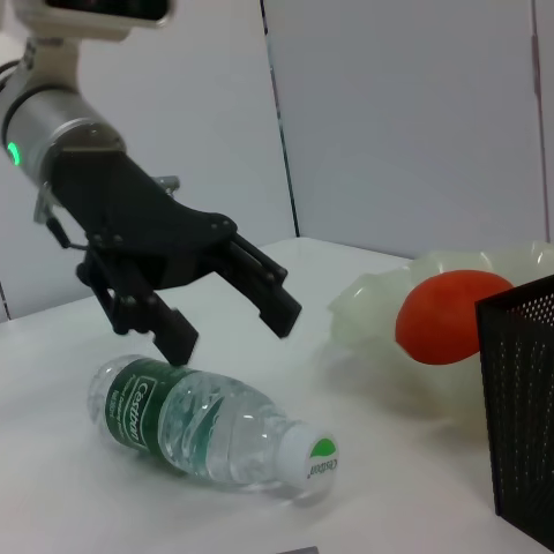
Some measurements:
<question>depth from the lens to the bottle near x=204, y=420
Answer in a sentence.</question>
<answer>Measured from the camera, the bottle near x=204, y=420 is 392 millimeters away.</answer>
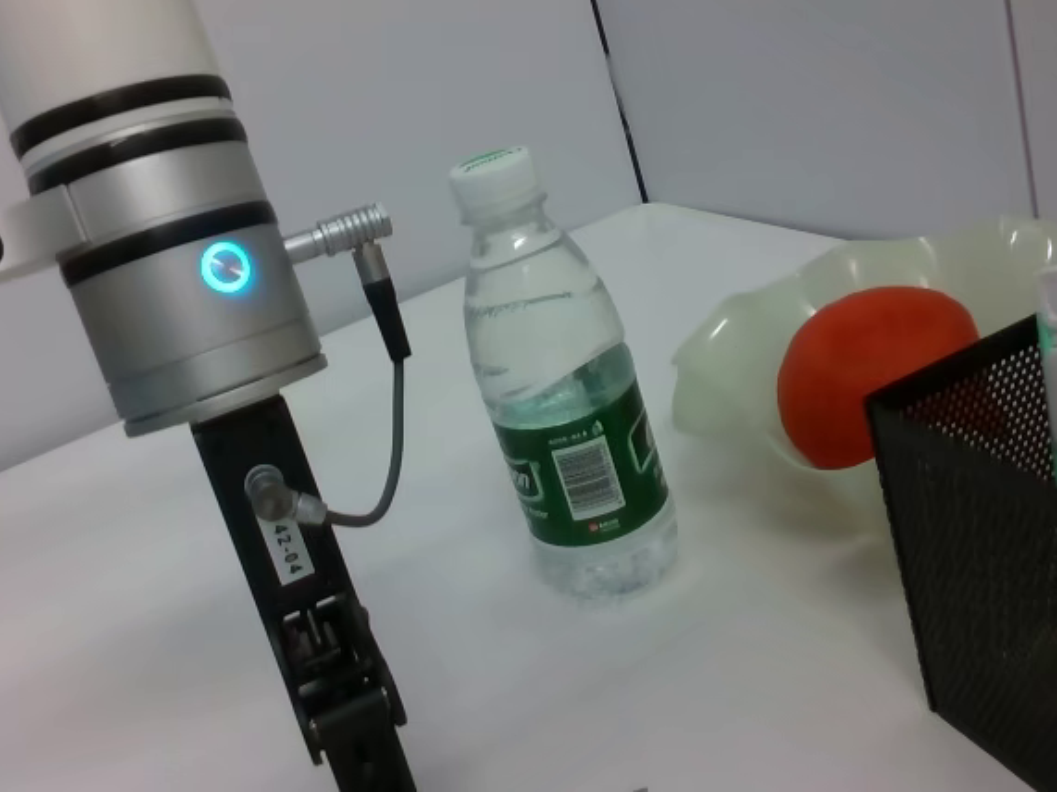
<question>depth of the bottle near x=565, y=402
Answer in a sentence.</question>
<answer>Measured from the camera, the bottle near x=565, y=402 is 408 millimeters away.</answer>
